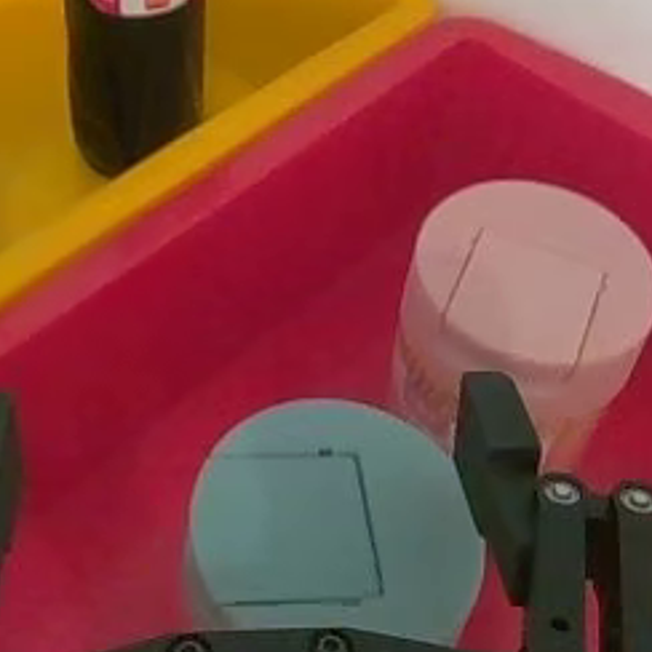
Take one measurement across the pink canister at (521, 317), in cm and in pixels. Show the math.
Physical size ≈ 4.7 cm
Endpoints: (404, 294), (646, 342)
Apparent size = √((646 − 404)² + (342 − 294)²) = 247 px
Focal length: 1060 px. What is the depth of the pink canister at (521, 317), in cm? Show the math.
Depth = focal length × physical size ÷ apparent size = 1060 × 4.7 ÷ 247 = 20.2 cm
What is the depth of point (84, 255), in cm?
23.3
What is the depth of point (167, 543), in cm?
25.4
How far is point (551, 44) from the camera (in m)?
0.29
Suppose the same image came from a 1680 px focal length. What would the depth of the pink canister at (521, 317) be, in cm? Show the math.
Depth = focal length × physical size ÷ apparent size = 1680 × 4.7 ÷ 247 = 32.0 cm
